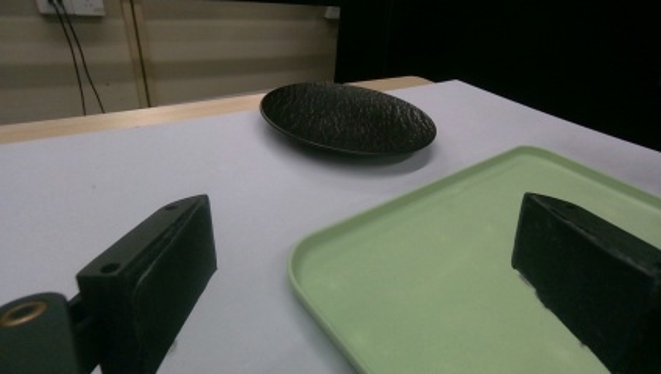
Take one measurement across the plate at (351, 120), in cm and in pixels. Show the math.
Real span ≈ 20.6 cm
Edge pixels: (260, 105), (436, 132)
Span in pixels = √((436 - 260)² + (132 - 105)²) = 178 px
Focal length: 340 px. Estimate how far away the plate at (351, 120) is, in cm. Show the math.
Distance from the camera = focal length × real span / span in pixels = 340 × 20.6 / 178 = 39.3 cm
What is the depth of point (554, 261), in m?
0.079
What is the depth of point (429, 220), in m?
0.282
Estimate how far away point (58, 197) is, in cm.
24.9
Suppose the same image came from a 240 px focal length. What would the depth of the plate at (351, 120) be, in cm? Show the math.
Distance from the camera = focal length × real span / span in pixels = 240 × 20.6 / 178 = 27.8 cm
